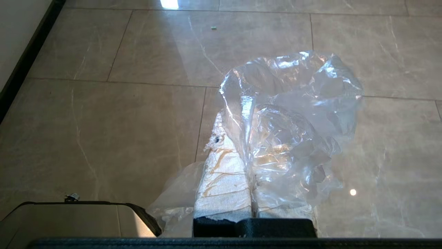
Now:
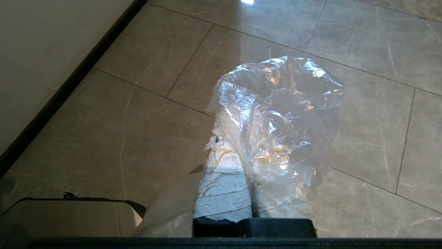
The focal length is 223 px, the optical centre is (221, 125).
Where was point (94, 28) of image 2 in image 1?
[13, 37]
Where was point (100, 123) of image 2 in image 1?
[49, 122]
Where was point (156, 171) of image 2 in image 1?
[116, 142]
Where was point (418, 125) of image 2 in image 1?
[320, 40]
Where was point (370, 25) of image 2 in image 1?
out of view
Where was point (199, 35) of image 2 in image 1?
[123, 22]
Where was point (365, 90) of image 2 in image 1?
[274, 26]
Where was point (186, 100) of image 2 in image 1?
[127, 77]
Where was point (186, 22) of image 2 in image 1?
[107, 15]
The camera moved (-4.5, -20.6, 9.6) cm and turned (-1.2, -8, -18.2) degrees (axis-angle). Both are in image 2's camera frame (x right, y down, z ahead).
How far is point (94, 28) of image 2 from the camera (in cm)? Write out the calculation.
Match in image 1: (13, 37)
Lens distortion: small
Corrected for the turn = (13, 37) rotated by (1.2, 8, 18.2) degrees = (96, -10)
Shift in y = -10 - 28 = -38 px
Pixels from centre = -10 - 125 = -135 px
Depth = (focal length × move down - pixels from centre × move ahead) / shift = (223 × (-20.6) - (-135) × 9.6) / (-38) = (-4593.8 - (-1296)) / (-38) = -3297.8 / (-38) = 86.8 cm
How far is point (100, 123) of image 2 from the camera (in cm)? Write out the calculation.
Match in image 1: (49, 122)
Lens distortion: small
Corrected for the turn = (49, 122) rotated by (1.2, 8, 18.2) degrees = (102, 73)
Shift in y = 73 - 123 = -50 px
Pixels from centre = 73 - 125 = -52 px
Depth = (focal length × move down - pixels from centre × move ahead) / shift = (223 × (-20.6) - (-52) × 9.6) / (-50) = (-4593.8 - (-499.2)) / (-50) = -4094.6 / (-50) = 81.9 cm
